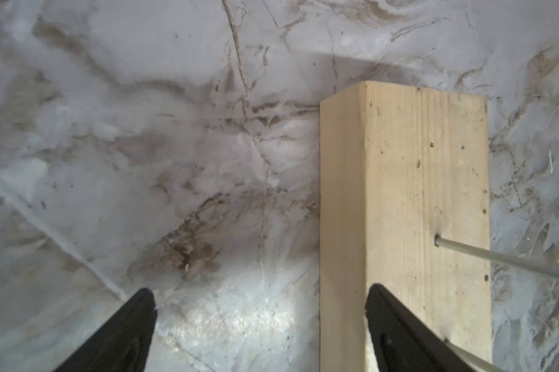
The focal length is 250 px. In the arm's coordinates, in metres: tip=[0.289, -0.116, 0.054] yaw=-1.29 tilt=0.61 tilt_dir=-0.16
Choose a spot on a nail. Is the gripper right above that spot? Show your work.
Nail: pixel (444, 243)
Where the gripper would land: (237, 263)
Offset right in the picture ~ 0.097 m
Offset up in the picture ~ 0.012 m
Picture right, in the arm's axes = (cos(yaw), sin(yaw)) = (cos(-1.29), sin(-1.29)) = (0.277, -0.961)
Picture up, in the arm's axes = (-sin(yaw), cos(yaw)) = (0.961, 0.277)
Move = offset right * picture right + offset up * picture up = 0.097 * (0.277, -0.961) + 0.012 * (0.961, 0.277) = (0.038, -0.090) m
Goal = tip + move = (0.289, -0.116) + (0.038, -0.090) = (0.327, -0.206) m
Distance to move = sqrt(0.038**2 + (-0.090)**2) = 0.098 m
Lined up (within 0.02 m)? 0.098 >= 0.02, so no
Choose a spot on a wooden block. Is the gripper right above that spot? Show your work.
Wooden block: pixel (404, 138)
Where the gripper would land: (237, 263)
Offset right in the picture ~ 0.075 m
Offset up in the picture ~ 0.061 m
Picture right, in the arm's axes = (cos(yaw), sin(yaw)) = (cos(-1.29), sin(-1.29)) = (0.277, -0.961)
Picture up, in the arm's axes = (-sin(yaw), cos(yaw)) = (0.961, 0.277)
Move = offset right * picture right + offset up * picture up = 0.075 * (0.277, -0.961) + 0.061 * (0.961, 0.277) = (0.079, -0.055) m
Goal = tip + move = (0.289, -0.116) + (0.079, -0.055) = (0.368, -0.171) m
Distance to move = sqrt(0.079**2 + (-0.055)**2) = 0.096 m
Lined up (within 0.02 m)? 0.096 >= 0.02, so no
